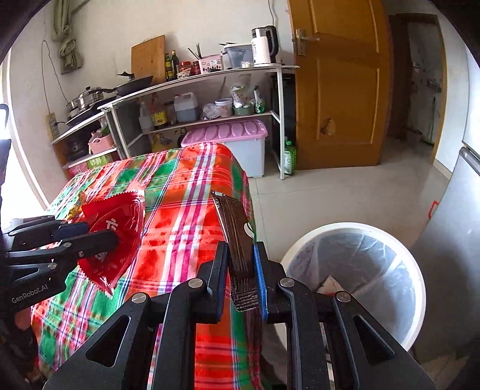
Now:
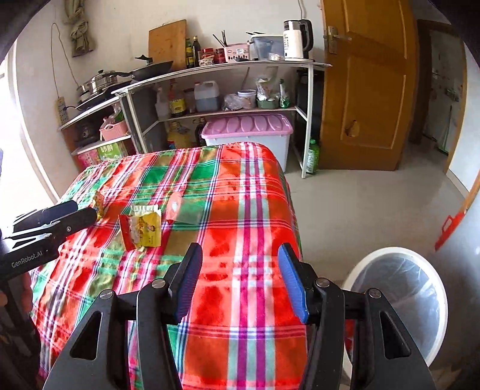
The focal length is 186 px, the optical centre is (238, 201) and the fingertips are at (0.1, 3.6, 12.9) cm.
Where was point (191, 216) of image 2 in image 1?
[149, 202]
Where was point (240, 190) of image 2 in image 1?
[190, 180]
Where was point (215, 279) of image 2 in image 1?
[156, 244]
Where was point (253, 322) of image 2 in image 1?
[178, 277]
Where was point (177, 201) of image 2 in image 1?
[141, 192]
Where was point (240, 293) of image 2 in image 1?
[171, 254]
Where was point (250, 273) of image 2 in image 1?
[182, 239]
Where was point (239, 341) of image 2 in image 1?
[165, 293]
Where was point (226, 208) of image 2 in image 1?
[175, 194]
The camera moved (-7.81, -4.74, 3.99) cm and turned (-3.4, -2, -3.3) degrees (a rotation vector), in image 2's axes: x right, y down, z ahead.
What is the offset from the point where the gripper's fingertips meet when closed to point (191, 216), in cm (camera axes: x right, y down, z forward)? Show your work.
In image 1: (149, 202)
Lens distortion: too large to triangulate
Depth ~ 25.9 cm
Right of the camera ~ -6.8 cm
Down from the camera ~ 2.2 cm
Offset = (right, down, depth) - fingertips = (-6.8, 2.2, 25.9) - (0.1, 3.6, 12.9) = (-6.9, -1.4, 13.0) cm
Between the fingers? no
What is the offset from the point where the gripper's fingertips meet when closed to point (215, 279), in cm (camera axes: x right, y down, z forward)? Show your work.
In image 1: (156, 244)
Lens distortion: too large to triangulate
Depth ~ 18.8 cm
Right of the camera ~ -2.5 cm
Down from the camera ~ 8.4 cm
Offset = (right, down, depth) - fingertips = (-2.5, 8.4, 18.8) - (0.1, 3.6, 12.9) = (-2.6, 4.8, 5.9) cm
Between the fingers? no
